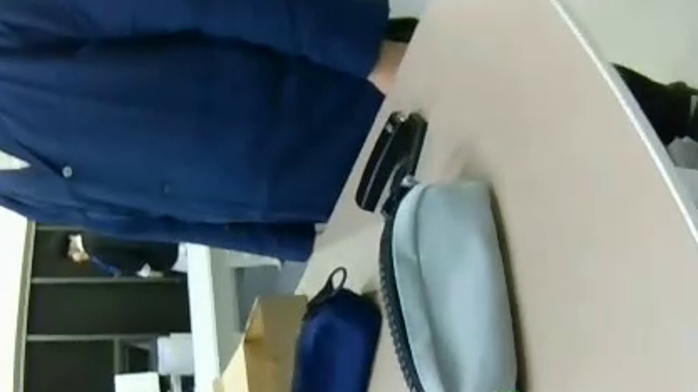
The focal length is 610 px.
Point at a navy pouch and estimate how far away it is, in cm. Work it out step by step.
Location: (333, 359)
Edge pixels: (297, 343), (374, 360)
Size in the image = √((374 - 297)² + (360 - 343)²) = 79 px
Real size ≈ 10.1 cm
Distance from the camera = focal length × real size / size in the image = 610 × 10.1 / 79 = 78.0 cm
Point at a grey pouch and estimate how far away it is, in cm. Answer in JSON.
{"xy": [451, 299], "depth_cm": 50.4}
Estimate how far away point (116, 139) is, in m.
0.79
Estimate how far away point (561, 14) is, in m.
0.42
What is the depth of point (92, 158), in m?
0.80
